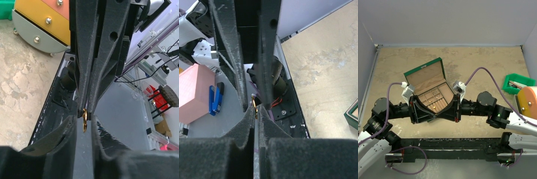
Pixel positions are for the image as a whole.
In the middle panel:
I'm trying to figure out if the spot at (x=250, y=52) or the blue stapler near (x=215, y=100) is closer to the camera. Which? the spot at (x=250, y=52)
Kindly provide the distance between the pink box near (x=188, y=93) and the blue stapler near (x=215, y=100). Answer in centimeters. 10.9 centimeters
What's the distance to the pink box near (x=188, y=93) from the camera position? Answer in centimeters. 62.1 centimeters
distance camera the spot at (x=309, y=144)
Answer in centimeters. 3.4 centimeters
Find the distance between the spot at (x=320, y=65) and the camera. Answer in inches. 20.0 inches
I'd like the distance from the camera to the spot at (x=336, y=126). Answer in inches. 15.4 inches
